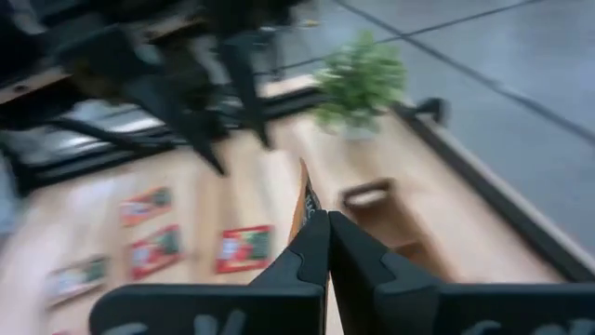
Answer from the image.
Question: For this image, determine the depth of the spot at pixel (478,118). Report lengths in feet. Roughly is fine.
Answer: 6

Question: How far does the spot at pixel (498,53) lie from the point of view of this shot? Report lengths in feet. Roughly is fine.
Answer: 8

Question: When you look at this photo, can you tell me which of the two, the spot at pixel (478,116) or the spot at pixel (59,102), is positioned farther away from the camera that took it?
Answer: spot at pixel (478,116)

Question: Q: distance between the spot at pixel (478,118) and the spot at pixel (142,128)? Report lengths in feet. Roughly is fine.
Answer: 6

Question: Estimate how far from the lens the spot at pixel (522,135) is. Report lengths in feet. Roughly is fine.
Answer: 6

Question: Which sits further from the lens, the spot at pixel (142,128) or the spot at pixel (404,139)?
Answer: spot at pixel (142,128)

